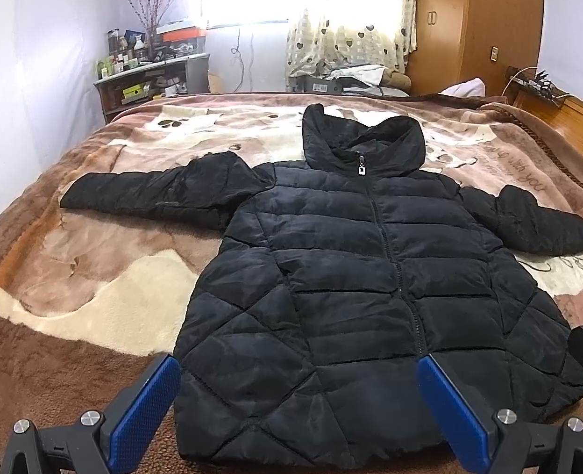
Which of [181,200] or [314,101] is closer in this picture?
[181,200]

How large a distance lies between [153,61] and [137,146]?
130.3cm

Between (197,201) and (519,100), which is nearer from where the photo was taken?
(197,201)

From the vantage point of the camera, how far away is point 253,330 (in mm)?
268

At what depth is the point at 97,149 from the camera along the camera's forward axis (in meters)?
0.677

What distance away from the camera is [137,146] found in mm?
742

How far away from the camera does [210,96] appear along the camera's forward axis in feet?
3.954

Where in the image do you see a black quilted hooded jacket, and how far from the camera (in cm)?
(365, 282), 32.2 cm

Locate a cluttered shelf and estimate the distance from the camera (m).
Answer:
[150, 81], 1.627 m

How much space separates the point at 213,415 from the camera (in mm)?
193

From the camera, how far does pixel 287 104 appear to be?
3.587 ft

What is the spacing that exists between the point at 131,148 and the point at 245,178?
0.502 m

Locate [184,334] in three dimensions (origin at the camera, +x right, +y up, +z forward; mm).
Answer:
(-110, -96, 265)

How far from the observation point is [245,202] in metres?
0.440

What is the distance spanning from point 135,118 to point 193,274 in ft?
2.946

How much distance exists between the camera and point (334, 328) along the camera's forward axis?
27.6 cm

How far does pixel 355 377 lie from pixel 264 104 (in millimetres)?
1089

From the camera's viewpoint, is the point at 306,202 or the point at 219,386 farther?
the point at 306,202

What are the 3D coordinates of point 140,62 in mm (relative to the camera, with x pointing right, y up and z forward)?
(-1074, 1284, 1580)
